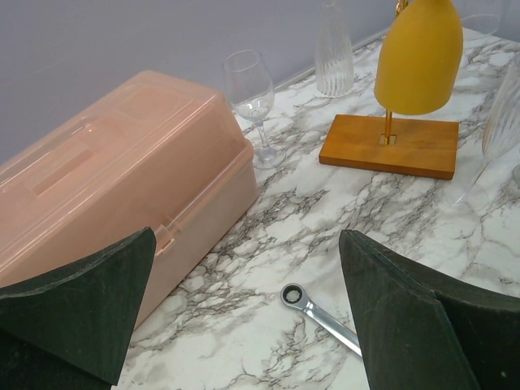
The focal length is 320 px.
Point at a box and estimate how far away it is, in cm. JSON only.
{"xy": [156, 156], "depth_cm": 36.5}
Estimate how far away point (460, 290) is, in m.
0.08
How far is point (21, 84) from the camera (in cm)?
53.0
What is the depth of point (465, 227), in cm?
43.4
